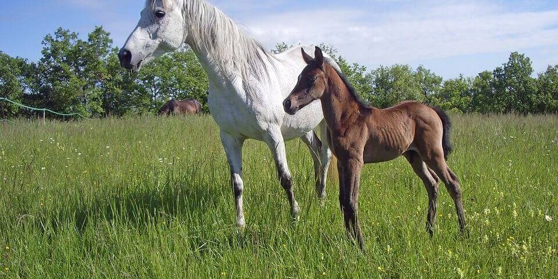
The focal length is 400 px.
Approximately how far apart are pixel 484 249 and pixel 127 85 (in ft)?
127

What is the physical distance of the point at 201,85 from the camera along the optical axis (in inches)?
1495

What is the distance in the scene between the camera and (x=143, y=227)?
11.6 feet

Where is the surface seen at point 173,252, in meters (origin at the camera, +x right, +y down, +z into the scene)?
(-0.74, 0.79, 2.80)

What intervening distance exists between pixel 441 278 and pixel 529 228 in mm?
1341

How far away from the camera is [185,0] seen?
3.33m

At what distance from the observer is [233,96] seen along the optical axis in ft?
11.7

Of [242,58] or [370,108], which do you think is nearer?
[370,108]

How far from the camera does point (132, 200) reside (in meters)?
4.08

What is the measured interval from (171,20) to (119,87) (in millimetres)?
37187

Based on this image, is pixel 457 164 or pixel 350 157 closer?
pixel 350 157

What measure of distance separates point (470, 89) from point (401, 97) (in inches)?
338

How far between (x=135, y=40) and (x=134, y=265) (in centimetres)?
164

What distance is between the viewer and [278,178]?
12.3 ft

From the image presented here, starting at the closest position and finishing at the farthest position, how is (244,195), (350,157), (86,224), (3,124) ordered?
(350,157) < (86,224) < (244,195) < (3,124)

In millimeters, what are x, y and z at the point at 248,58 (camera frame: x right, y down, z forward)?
(-285, -757, 3725)

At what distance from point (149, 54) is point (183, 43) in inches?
17.3

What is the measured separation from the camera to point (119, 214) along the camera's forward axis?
4004 mm

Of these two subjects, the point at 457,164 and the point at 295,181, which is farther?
the point at 457,164

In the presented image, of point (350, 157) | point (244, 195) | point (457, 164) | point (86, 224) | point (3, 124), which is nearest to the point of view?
point (350, 157)

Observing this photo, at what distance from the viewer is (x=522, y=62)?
32.9m

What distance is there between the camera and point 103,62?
120ft

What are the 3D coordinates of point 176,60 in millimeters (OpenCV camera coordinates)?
(-9900, -7643, 38719)
